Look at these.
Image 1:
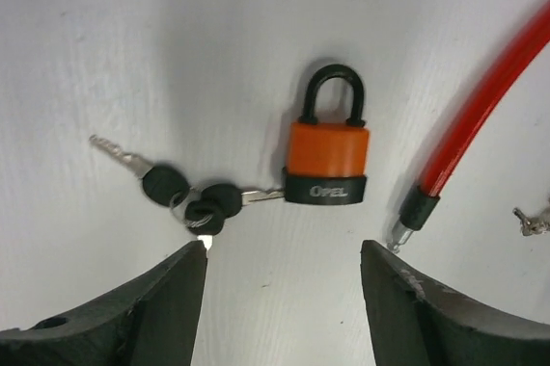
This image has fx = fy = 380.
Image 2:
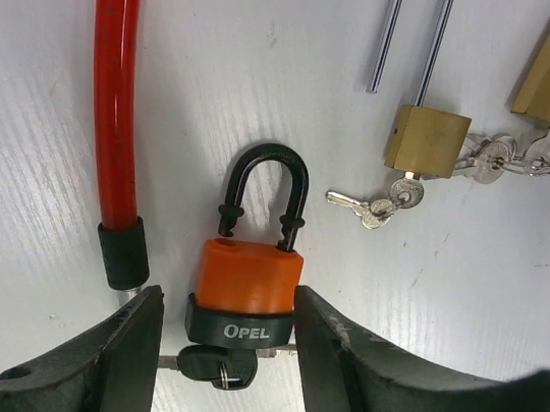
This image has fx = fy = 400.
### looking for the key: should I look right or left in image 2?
right

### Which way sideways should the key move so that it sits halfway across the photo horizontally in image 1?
right

